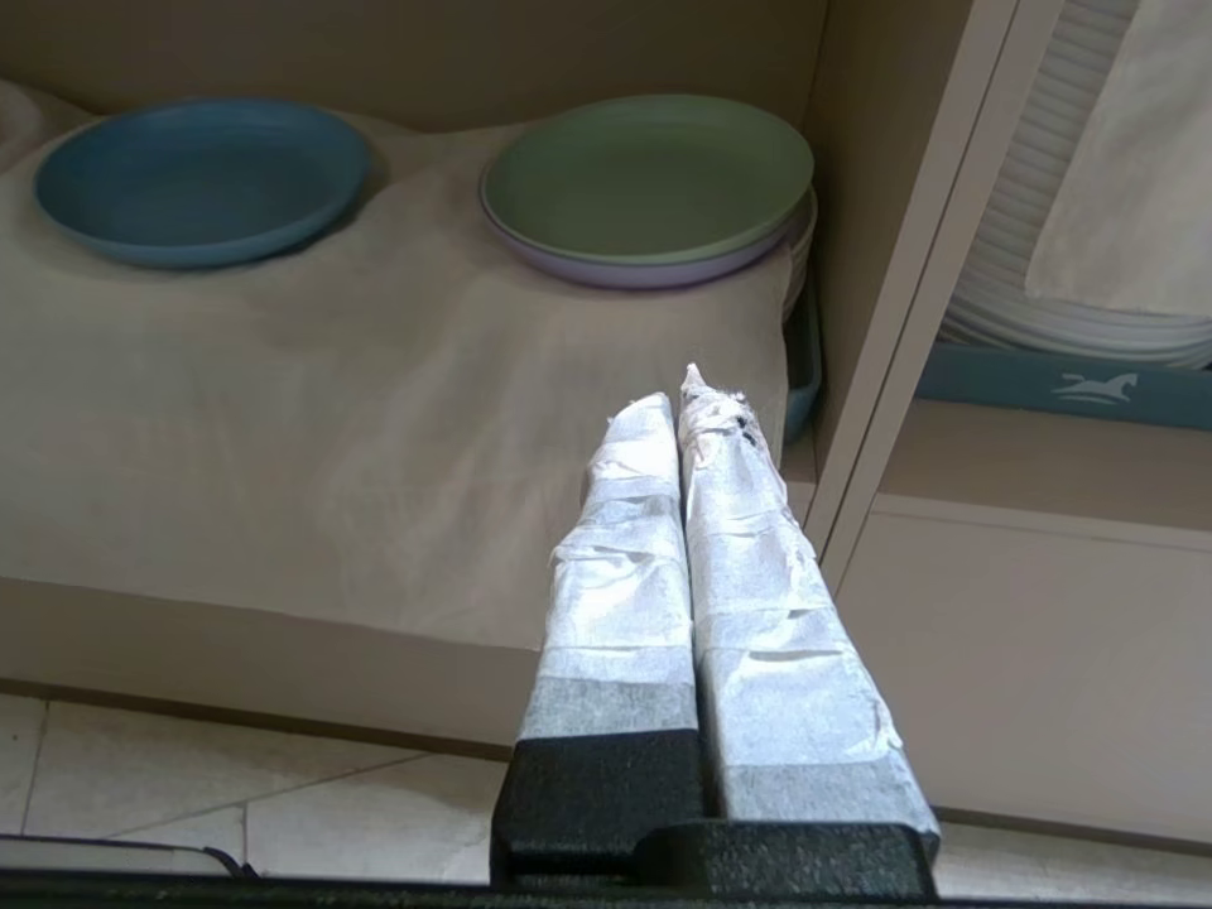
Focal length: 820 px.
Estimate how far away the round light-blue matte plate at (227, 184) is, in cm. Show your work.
True size ≈ 19.6 cm
Opposite edges: (34, 184), (361, 184)
Size in pixels = 361 - 34 = 327 px
Distance from the camera = focal length · true size / size in pixels = 820 · 19.6 / 327 = 49.1 cm
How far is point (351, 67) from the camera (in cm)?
66.1
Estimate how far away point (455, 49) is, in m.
0.64
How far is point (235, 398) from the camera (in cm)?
45.0
